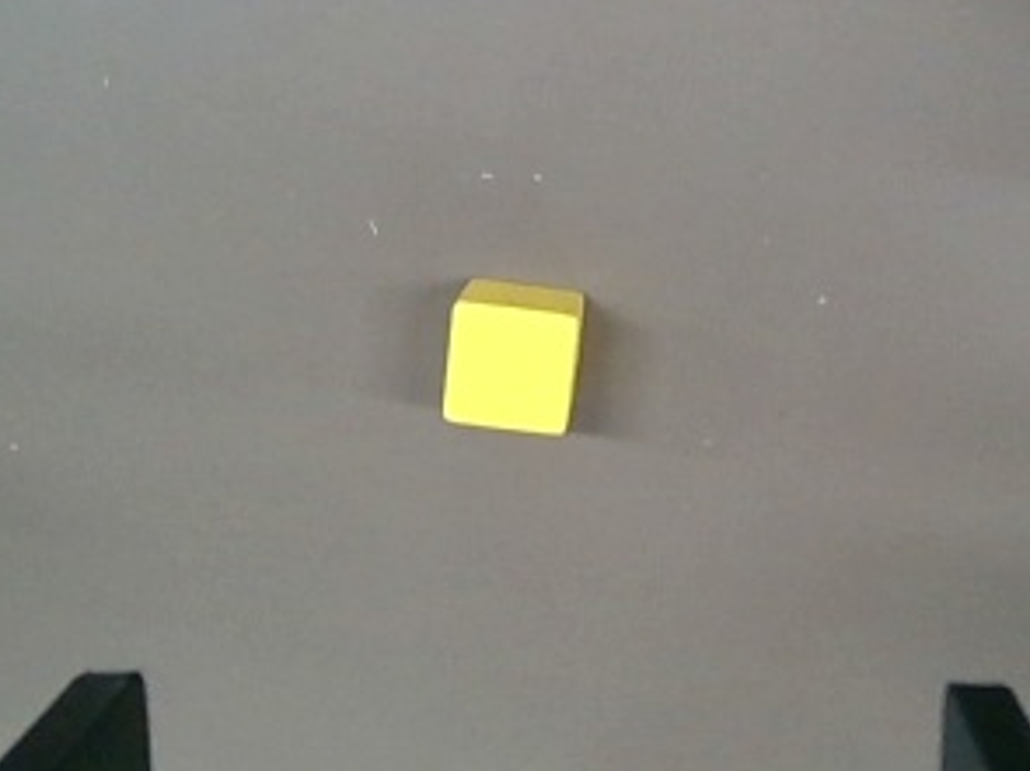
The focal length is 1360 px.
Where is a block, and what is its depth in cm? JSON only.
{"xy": [508, 354], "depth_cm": 53.6}
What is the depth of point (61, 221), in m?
0.58
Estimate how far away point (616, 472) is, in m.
0.59
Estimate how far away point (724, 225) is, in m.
0.57
